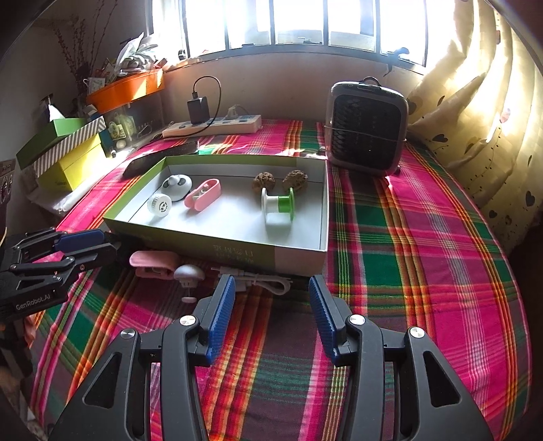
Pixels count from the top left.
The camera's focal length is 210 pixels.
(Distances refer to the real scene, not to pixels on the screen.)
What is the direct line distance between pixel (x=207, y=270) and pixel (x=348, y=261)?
0.126 metres
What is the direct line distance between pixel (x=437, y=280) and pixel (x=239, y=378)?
0.194 metres
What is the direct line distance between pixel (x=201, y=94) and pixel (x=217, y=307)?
0.664 metres
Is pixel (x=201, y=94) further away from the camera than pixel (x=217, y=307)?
yep
